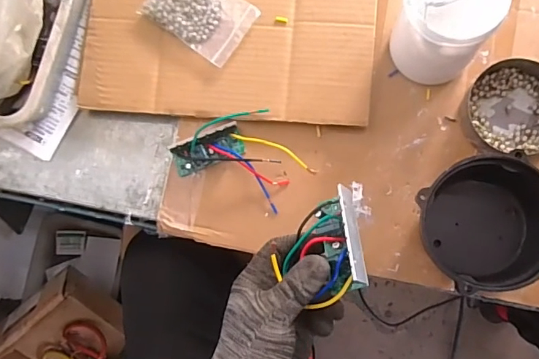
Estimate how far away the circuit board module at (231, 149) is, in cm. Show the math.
Opposite edges: (207, 122), (277, 214)
Actual size ~ 12.8 cm
Size in the image = sqrt((277 - 207)**2 + (214 - 122)**2) = 116 px
Focal length ~ 450 px
Distance from the camera = focal length * actual size / size in the image = 450 * 12.8 / 116 = 49.7 cm
